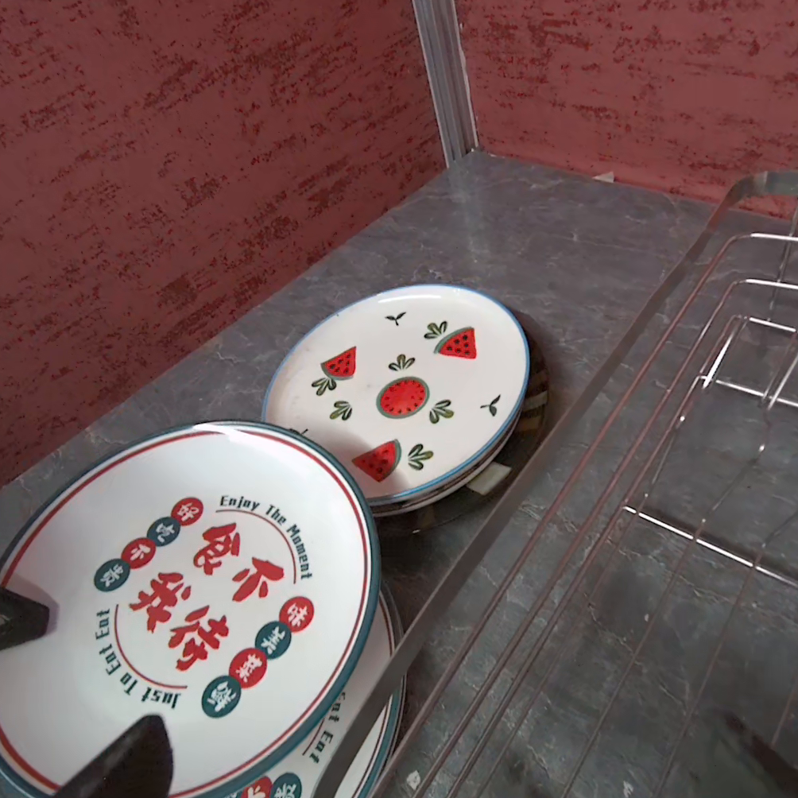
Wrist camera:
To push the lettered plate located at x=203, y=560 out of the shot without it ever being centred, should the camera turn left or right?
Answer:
right
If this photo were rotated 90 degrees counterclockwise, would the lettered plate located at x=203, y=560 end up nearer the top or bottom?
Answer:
bottom
